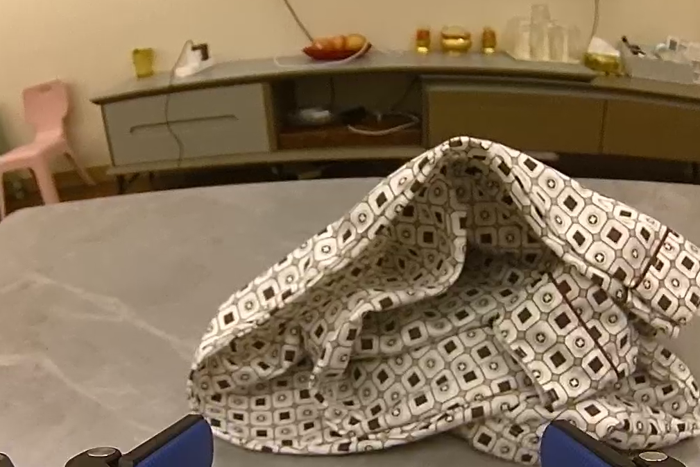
Question: Can you estimate how wide the patterned cloth actually is, in cm?
Answer: 14.6 cm

